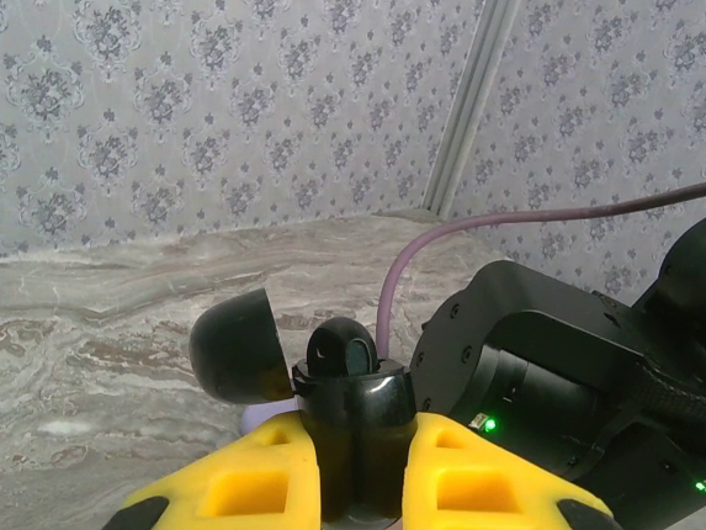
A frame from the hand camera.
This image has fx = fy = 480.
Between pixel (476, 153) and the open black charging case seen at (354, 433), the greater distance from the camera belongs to pixel (476, 153).
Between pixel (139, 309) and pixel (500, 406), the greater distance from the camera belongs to pixel (139, 309).
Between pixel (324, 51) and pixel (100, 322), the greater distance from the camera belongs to pixel (324, 51).
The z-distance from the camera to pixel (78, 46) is 0.455 m.
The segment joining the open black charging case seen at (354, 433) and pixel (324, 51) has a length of 0.645 m.
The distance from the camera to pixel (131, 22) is 0.475 m.
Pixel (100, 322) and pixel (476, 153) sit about 0.702 m from each other.
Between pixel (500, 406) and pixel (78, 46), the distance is 0.499 m.
